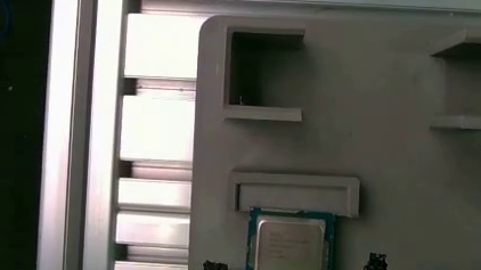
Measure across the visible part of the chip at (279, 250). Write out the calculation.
Physical size ≈ 3.6 cm
Endpoints: (248, 248), (331, 255)
Size in the image = sqrt((331 - 248)^2 + (255 - 248)^2) = 83 px
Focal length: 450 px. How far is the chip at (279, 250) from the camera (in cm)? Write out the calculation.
Distance = focal length * physical size / size in the image = 450 * 3.6 / 83 = 19.5 cm
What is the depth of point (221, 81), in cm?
17.2
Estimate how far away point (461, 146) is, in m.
0.208
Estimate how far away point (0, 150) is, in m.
1.074
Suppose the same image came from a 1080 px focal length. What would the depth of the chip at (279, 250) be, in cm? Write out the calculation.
Distance = focal length * physical size / size in the image = 1080 * 3.6 / 83 = 46.8 cm
